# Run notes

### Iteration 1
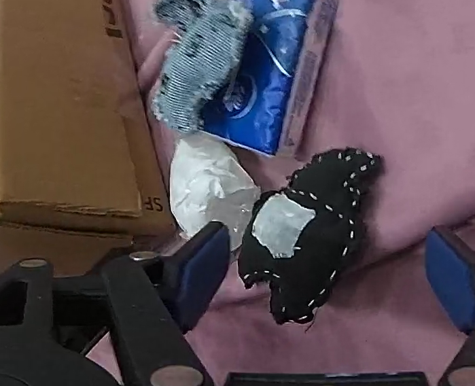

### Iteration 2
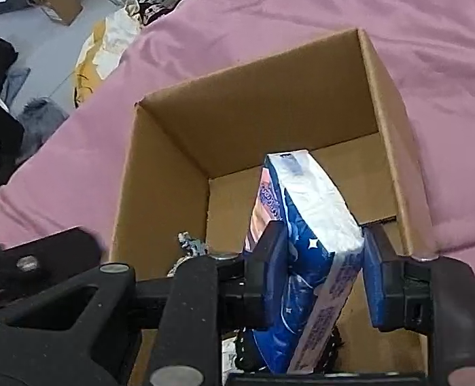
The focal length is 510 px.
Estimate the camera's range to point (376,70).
23.9 centimeters
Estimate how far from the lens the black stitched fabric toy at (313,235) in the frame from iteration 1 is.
15.9 centimeters
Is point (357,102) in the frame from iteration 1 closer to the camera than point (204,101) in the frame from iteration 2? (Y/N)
Y
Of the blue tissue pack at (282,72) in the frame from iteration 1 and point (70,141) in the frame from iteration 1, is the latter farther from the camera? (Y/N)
Y
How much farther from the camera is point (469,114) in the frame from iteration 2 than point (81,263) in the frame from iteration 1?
5.9 centimeters
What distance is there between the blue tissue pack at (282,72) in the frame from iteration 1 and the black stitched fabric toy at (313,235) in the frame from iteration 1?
6.2 centimeters
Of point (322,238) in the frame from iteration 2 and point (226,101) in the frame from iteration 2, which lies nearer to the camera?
point (322,238) in the frame from iteration 2
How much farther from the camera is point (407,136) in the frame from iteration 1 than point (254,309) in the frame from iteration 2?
6.7 centimeters
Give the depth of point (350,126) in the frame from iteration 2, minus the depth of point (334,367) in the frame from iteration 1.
13.4 centimeters
